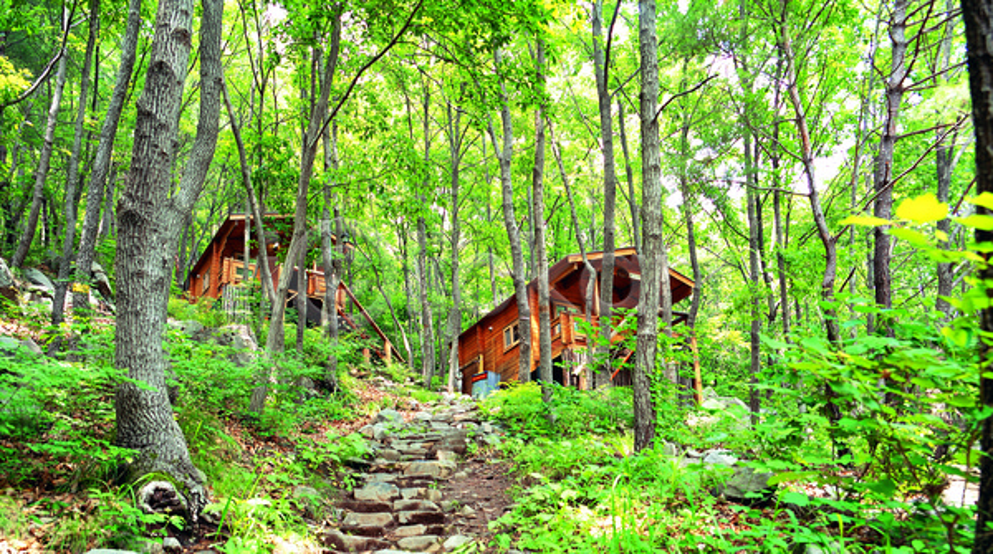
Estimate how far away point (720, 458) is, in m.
5.629
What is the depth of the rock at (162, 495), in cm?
365.8
